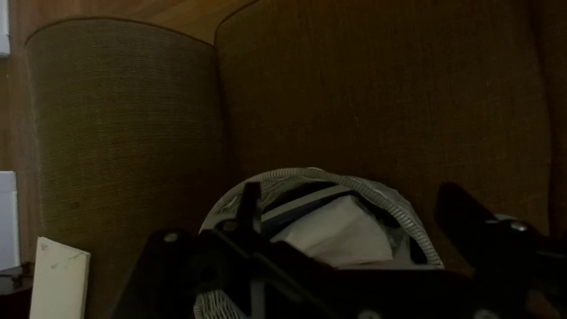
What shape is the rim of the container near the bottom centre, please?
Its rim is curved and looks rounded.
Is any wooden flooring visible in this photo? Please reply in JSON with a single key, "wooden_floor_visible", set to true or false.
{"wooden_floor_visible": true}
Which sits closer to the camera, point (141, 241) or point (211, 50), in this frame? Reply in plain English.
I'd say point (141, 241).
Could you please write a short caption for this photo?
A dark gripper hovers over a woven basket of fabric-like items beside brown upholstery.
